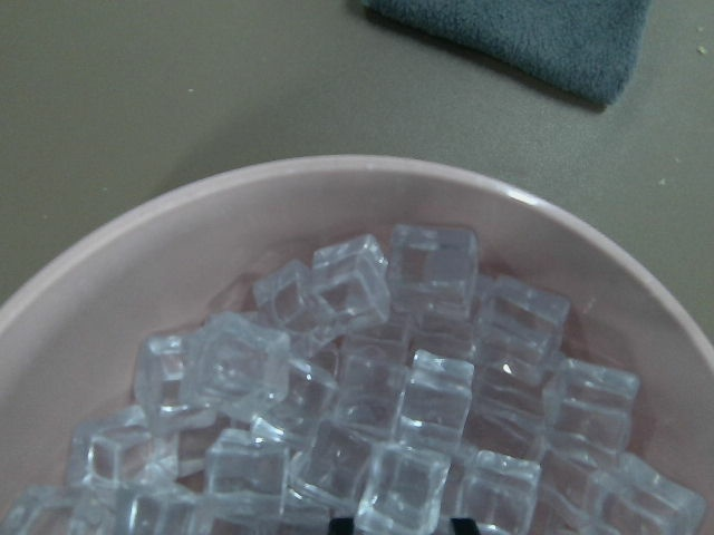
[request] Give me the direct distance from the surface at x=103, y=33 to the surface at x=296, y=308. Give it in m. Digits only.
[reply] 0.151
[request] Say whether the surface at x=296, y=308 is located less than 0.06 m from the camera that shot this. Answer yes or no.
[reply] no
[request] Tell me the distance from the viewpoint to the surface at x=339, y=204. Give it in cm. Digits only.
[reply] 13.0
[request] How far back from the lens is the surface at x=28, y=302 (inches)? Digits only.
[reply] 4.2
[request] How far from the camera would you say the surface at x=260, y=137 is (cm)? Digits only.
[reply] 21.5
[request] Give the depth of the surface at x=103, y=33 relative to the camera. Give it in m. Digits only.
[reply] 0.212
